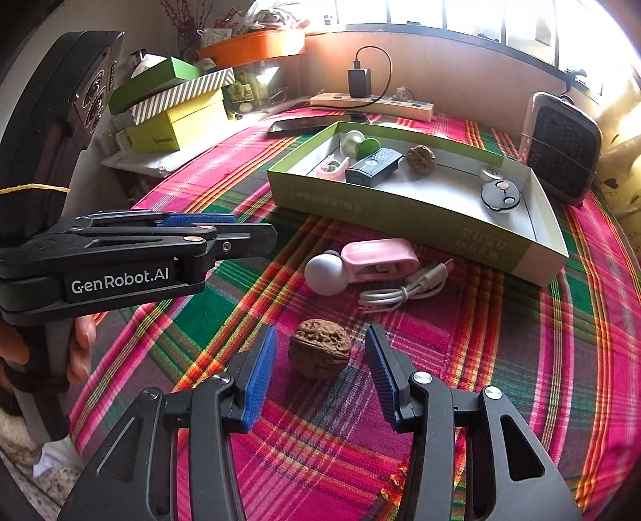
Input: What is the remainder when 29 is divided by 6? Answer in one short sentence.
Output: The remainder is 5.
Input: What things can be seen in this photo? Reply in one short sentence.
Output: There is a walnut, a pink gadget with a white round end, a white cable, an open green box of small items, a power strip, stacked boxes, a plaid tablecloth and black grippers.
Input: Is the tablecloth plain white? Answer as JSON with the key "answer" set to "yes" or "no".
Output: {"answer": "no"}
Input: How far do you reckon the surface at (179, 400) is from the tray at pixel (420, 216)?
Output: 16.3 centimeters
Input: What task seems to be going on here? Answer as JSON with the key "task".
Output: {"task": "using a hand-held gripper to pick up small items on a table, possibly sorting them into the open green box"}
